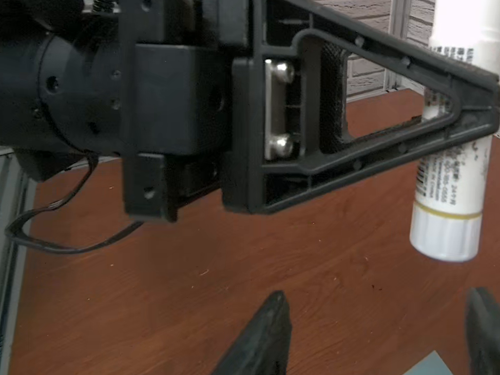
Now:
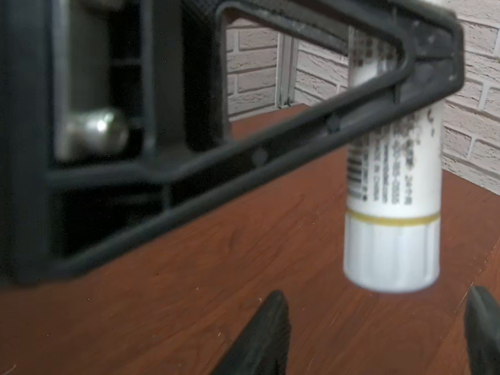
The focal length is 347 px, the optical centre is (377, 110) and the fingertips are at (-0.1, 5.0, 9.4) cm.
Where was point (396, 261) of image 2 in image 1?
[441, 240]
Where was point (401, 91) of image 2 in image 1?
[450, 131]
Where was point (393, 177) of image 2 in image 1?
[443, 184]
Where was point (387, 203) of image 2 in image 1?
[438, 201]
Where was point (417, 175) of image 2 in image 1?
[460, 185]
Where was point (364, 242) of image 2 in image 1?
[422, 224]
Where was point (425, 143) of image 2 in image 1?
[469, 165]
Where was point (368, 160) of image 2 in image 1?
[428, 170]
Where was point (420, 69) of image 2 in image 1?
[465, 117]
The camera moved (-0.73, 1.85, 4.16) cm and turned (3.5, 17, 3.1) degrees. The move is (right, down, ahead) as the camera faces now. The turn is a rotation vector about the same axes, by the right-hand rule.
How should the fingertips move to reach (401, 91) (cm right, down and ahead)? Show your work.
Match in image 1: (450, 131)
Lens distortion: small
Corrected for the turn = (450, 131) rotated by (-3.5, -17, -3.1) degrees = (348, 151)
Disparity in y = 151 - 91 = 60 px
Pixels from centre = 151 - 110 = 41 px
Depth = (focal length * move down - pixels from centre * move ahead) / disparity = (347 * 1.85 - 41 * 4.16) / 60 = (641.95 - 170.56) / 60 = 471.39 / 60 = 7.9 cm
Right of the camera = (x - centre x) * depth / focal length = (401 - 377) * 7.9 / 347 = 0.5 cm
Down from the camera = (y - centre y) * depth / focal length = (91 - 110) * 7.9 / 347 = -0.4 cm
Offset = (right, down, depth) - fingertips = (0.5, -0.4, 7.9) - (-0.1, 5.0, 9.4) = (0.6, -5.4, -1.5) cm
Between the fingers? no
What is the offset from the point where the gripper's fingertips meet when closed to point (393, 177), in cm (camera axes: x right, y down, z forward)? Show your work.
Match in image 1: (443, 184)
Lens distortion: small, but non-square pixels can throw off triangulation
Estimated depth ≈ 7.9 cm
Right of the camera = (x - centre x) * depth / focal length = (393 - 377) * 7.9 / 347 = 0.4 cm
Down from the camera = (y - centre y) * depth / focal length = (177 - 110) * 7.9 / 347 = 1.5 cm
Offset = (right, down, depth) - fingertips = (0.4, 1.5, 7.9) - (-0.1, 5.0, 9.4) = (0.5, -3.5, -1.5) cm
Between the fingers? no
